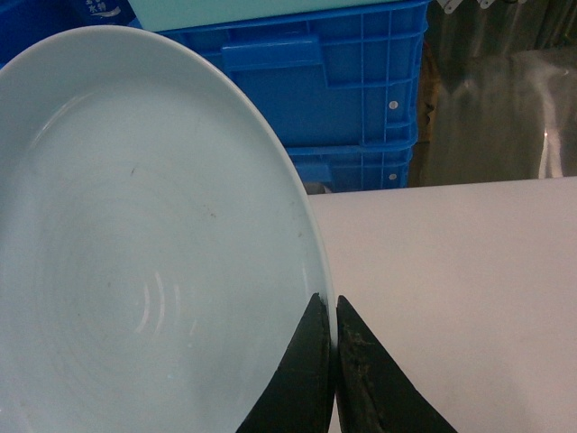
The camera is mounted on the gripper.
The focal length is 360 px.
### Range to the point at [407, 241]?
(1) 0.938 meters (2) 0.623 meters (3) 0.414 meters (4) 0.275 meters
(3) 0.414 meters

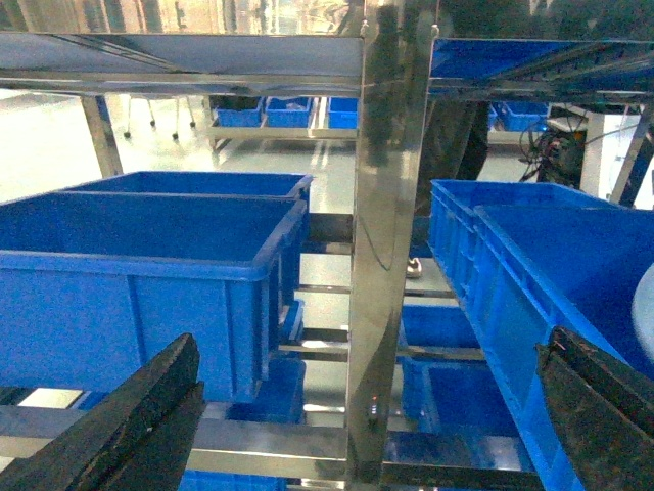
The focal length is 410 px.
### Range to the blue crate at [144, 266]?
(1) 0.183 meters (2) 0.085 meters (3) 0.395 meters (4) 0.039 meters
(3) 0.395 meters

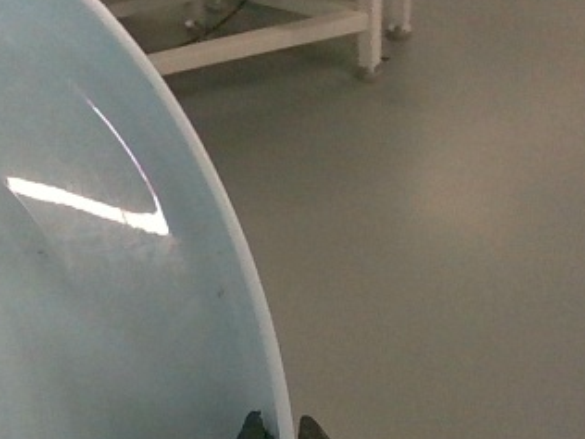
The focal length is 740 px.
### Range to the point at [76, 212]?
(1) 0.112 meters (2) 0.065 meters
(1) 0.112 meters

